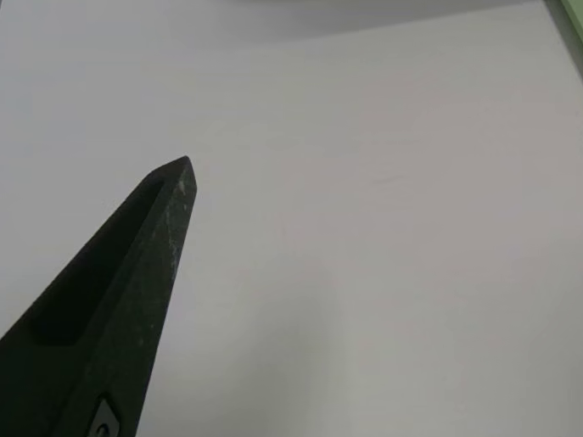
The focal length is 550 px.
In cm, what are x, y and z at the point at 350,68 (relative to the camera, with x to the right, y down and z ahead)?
(4.1, -10.4, 37.4)

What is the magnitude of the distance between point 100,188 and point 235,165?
0.087m

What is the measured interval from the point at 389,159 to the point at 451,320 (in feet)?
0.351

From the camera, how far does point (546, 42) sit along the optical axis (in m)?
0.357

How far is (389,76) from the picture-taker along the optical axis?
14.37 inches

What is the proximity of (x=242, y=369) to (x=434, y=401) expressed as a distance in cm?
9.9

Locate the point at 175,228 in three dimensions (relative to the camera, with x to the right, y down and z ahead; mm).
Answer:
(-23, 2, 116)

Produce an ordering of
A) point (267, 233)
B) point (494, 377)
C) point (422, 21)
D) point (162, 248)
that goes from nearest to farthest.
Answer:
point (162, 248) < point (494, 377) < point (267, 233) < point (422, 21)

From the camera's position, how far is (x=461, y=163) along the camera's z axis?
1.065 feet

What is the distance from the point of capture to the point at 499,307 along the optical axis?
0.922 feet

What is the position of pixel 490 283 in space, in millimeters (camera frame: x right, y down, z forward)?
(108, 36, 288)

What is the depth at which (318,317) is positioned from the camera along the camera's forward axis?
29.7cm

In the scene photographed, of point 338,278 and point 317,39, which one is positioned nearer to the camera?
point 338,278

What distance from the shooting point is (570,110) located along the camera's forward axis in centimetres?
32.9

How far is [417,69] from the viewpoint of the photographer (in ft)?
1.195

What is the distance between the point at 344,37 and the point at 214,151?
0.414 ft

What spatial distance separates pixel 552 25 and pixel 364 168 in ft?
0.583

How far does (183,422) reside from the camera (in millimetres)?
286

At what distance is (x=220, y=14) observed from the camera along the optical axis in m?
0.420

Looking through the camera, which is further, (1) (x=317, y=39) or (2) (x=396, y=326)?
(1) (x=317, y=39)

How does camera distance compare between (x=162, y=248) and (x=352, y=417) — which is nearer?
(x=162, y=248)

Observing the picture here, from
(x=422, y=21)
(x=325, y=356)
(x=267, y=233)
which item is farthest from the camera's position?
(x=422, y=21)

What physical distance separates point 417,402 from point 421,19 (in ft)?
0.873
